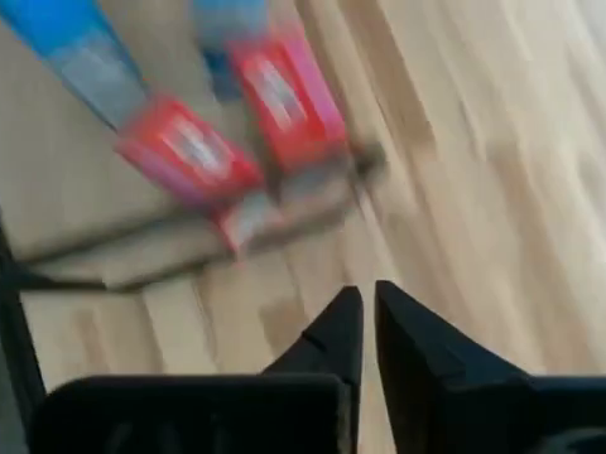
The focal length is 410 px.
**Question:** dist the small red cardboard boxes at pixel (284, 104) to the spot at pixel (447, 373)?
**Answer:** 19.7 centimetres

**Question:** dist the spot at pixel (18, 44) to the spot at pixel (543, 93)?
**Answer:** 53.6 centimetres

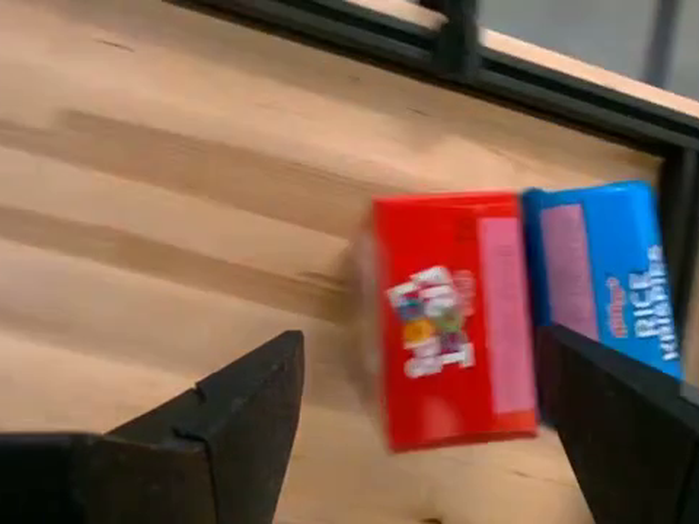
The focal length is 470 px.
**Question:** dist the spot at pixel (565, 315) to the spot at pixel (492, 70)?
**Answer:** 17.2 centimetres

**Question:** dist the spot at pixel (70, 182) to the red cereal box at pixel (457, 319)?
**Answer:** 21.2 centimetres

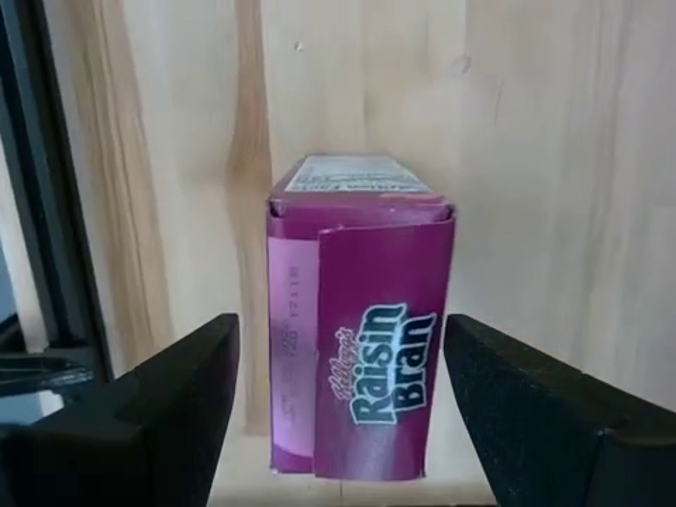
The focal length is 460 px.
**Question:** dist the magenta box at pixel (359, 331) to the spot at pixel (103, 268)?
**Answer:** 17.7 centimetres

**Question:** dist the spot at pixel (164, 483) to the spot at pixel (242, 334)?
**Answer:** 17.8 centimetres

